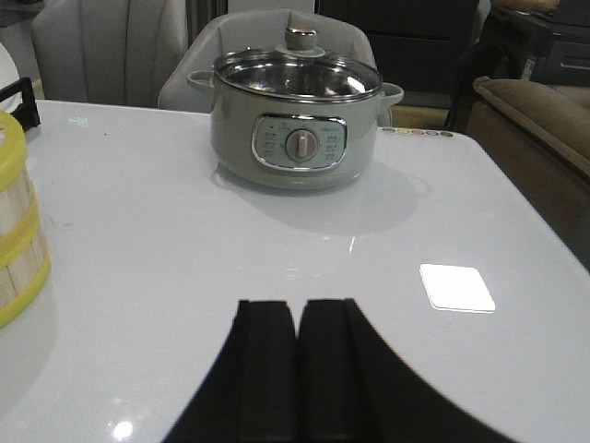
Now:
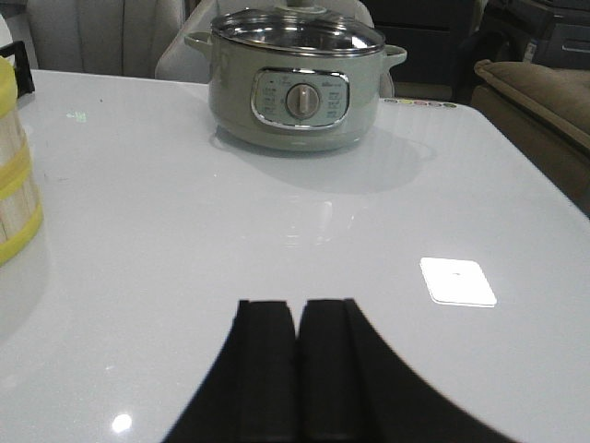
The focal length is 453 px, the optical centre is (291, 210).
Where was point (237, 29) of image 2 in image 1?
[237, 67]
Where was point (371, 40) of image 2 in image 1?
[368, 81]
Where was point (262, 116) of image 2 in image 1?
[262, 159]
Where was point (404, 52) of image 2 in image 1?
[401, 91]
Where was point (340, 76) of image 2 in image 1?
[338, 121]
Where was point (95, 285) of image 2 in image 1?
[101, 340]
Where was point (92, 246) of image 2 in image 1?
[98, 298]
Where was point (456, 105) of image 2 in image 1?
[453, 134]
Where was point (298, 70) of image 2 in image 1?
[297, 116]
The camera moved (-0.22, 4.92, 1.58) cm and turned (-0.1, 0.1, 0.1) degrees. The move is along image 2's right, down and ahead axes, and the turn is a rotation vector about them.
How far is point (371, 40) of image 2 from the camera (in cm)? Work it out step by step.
Same point in image 1: (368, 81)
Lens distortion: small
With the camera's turn undone = (368, 81) rotated by (0.1, -0.1, -0.1) degrees = (367, 80)
Disparity in y = 80 - 40 = 40 px
Pixels from centre = 80 - 210 = -130 px
Depth = (focal length * move down - pixels from centre * move ahead) / disparity = (453 * 4.92 - (-130) * 1.58) / 40 = (2228.76 - (-205.4)) / 40 = 2434.16 / 40 = 60.9 cm
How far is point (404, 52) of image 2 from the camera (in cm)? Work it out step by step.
Same point in image 1: (401, 91)
Lens distortion: small
With the camera's turn undone = (401, 91) rotated by (0.1, -0.1, -0.1) degrees = (400, 90)
Disparity in y = 90 - 52 = 38 px
Pixels from centre = 90 - 210 = -120 px
Depth = (focal length * move down - pixels from centre * move ahead) / disparity = (453 * 4.92 - (-120) * 1.58) / 38 = (2228.76 - (-189.6)) / 38 = 2418.36 / 38 = 63.6 cm
